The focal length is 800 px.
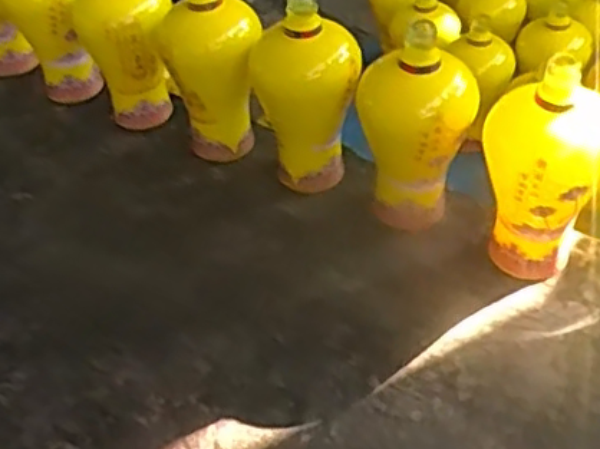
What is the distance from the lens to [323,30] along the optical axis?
780mm

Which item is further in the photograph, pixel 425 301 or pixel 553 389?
pixel 425 301

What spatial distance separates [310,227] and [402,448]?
29.3cm

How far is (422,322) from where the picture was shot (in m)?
0.743

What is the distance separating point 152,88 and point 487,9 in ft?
2.083

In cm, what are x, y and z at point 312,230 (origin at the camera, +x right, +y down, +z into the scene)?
(1.3, 0.6, 86.6)

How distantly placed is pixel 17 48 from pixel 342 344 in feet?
2.046

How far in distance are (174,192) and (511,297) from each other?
39.2cm

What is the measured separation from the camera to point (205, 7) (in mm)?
821

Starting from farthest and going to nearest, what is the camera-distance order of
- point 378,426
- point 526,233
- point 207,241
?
1. point 207,241
2. point 526,233
3. point 378,426

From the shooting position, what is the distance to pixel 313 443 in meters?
0.665

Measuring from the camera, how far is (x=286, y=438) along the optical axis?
67.0cm

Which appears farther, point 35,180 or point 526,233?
point 35,180

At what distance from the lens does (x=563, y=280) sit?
0.769 m

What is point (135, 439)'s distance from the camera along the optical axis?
0.679 m

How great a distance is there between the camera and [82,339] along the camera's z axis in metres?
0.764

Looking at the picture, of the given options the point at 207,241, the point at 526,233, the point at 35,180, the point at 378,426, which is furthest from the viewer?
the point at 35,180

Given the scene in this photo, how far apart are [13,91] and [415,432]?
731 mm

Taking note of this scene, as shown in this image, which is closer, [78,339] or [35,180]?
[78,339]

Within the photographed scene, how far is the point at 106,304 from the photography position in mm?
794

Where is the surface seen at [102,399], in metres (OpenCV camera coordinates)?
(-0.174, 0.154, 0.705)

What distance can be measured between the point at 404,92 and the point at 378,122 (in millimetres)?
37

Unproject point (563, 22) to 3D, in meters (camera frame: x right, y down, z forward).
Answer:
(0.394, -0.303, 1.206)
